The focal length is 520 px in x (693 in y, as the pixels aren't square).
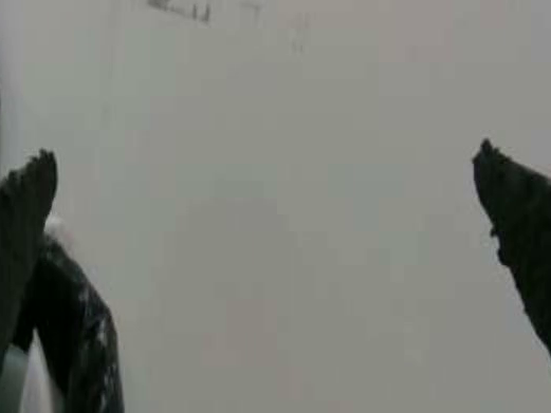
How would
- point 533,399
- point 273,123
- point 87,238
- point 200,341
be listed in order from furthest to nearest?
point 87,238
point 200,341
point 273,123
point 533,399

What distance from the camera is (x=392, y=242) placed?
0.41 m

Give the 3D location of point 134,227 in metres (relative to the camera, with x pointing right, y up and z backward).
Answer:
(-0.173, -0.019, -0.617)

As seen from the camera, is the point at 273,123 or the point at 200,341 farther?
the point at 200,341

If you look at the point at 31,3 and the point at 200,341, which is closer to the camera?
the point at 200,341

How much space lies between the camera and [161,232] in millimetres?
587

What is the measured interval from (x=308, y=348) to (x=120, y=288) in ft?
0.94

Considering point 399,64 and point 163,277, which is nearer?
point 399,64

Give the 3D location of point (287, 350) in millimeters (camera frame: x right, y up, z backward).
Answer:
(9, -98, -480)

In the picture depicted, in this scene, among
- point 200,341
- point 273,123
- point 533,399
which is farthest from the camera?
point 200,341

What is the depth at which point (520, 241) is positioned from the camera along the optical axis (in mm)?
113

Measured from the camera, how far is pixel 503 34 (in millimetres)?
354

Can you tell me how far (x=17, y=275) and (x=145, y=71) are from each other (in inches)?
20.63

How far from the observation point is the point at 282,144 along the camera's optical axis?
0.47 m

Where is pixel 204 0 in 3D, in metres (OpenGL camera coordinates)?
(-0.076, 0.163, -0.530)

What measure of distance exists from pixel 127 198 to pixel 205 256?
0.477ft

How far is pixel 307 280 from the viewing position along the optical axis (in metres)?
0.46

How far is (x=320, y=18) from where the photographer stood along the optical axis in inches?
17.43

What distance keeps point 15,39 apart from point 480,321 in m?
0.77

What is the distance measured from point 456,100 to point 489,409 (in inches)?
6.34

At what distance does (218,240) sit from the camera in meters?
0.53

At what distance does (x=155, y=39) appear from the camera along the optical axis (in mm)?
582
